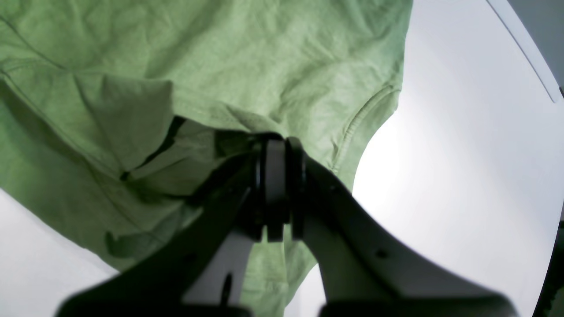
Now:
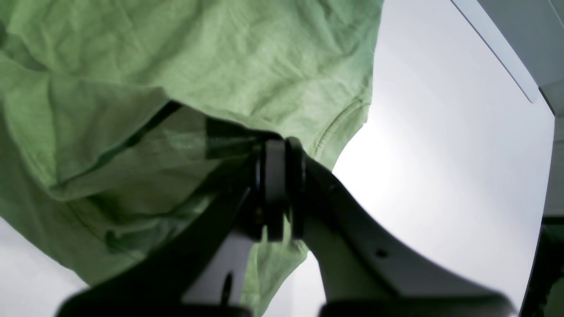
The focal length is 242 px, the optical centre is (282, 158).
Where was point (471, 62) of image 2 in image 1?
[499, 51]
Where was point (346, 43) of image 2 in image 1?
[377, 26]
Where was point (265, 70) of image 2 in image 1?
[295, 51]
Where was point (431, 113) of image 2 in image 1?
[458, 103]
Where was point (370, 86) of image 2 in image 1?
[401, 72]
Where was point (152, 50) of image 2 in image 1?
[182, 25]
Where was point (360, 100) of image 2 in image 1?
[391, 86]
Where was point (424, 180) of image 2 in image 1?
[449, 172]
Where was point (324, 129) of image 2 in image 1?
[353, 115]
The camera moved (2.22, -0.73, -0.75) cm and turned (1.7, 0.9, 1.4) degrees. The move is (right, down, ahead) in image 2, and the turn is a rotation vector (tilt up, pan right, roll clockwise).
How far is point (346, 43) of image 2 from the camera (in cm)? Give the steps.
In image 1: (377, 26)
Lens distortion: small
Corrected for the turn = (377, 26) rotated by (-1.7, -0.9, -1.4) degrees = (368, 34)
Shift in x = 368 - 346 = 22 px
Pixels from centre = 368 - 282 = 86 px
Depth = (focal length * move right - pixels from centre * move ahead) / shift = (242 * 2.22 - 86 * (-0.75)) / 22 = (537.24 - (-64.5)) / 22 = 601.74 / 22 = 27.4 cm
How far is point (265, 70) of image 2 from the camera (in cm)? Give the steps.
In image 1: (295, 51)
Lens distortion: small
Corrected for the turn = (295, 51) rotated by (-1.7, -0.9, -1.4) degrees = (289, 59)
Shift in x = 289 - 265 = 24 px
Pixels from centre = 289 - 282 = 7 px
Depth = (focal length * move right - pixels from centre * move ahead) / shift = (242 * 2.22 - 7 * (-0.75)) / 24 = (537.24 - (-5.25)) / 24 = 542.49 / 24 = 22.6 cm
